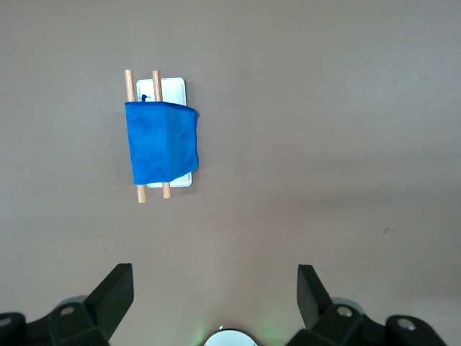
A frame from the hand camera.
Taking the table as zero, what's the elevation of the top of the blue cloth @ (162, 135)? 13.4 cm
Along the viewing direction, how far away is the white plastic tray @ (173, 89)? 61.0 cm
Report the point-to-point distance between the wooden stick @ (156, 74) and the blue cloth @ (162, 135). 11.1 cm
